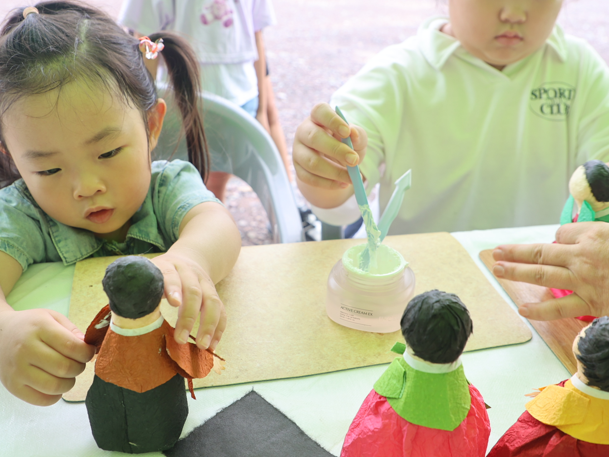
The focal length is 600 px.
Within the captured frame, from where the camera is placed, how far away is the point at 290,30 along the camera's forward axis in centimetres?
406

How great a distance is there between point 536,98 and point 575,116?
83 mm

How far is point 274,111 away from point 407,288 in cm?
133

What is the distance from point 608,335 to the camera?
431 mm

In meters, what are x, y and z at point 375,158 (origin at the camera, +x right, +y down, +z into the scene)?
(0.13, -0.13, 1.09)

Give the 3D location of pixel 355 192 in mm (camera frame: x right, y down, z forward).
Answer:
(61, -43, 707)

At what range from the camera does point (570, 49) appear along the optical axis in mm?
1158

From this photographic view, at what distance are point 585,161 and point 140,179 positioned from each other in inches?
33.5

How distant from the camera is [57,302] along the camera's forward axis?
746mm

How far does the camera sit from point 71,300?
29.2 inches

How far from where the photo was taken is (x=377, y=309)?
0.69 m

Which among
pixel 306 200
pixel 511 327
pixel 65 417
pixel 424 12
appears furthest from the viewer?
pixel 424 12

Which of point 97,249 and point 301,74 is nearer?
point 97,249

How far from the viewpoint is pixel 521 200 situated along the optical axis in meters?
1.21

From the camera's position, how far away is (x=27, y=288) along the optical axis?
0.77 m

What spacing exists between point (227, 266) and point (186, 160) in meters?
0.40

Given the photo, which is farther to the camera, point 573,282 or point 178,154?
point 178,154

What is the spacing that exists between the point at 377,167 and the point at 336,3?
12.9ft

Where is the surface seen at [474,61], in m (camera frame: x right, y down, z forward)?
(0.33, -0.32, 1.14)

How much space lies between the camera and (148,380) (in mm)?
506

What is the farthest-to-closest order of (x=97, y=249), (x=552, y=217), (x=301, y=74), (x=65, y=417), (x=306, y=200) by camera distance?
1. (x=301, y=74)
2. (x=552, y=217)
3. (x=306, y=200)
4. (x=97, y=249)
5. (x=65, y=417)

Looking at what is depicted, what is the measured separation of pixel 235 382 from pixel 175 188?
365 mm

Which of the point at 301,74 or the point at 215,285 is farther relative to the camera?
the point at 301,74
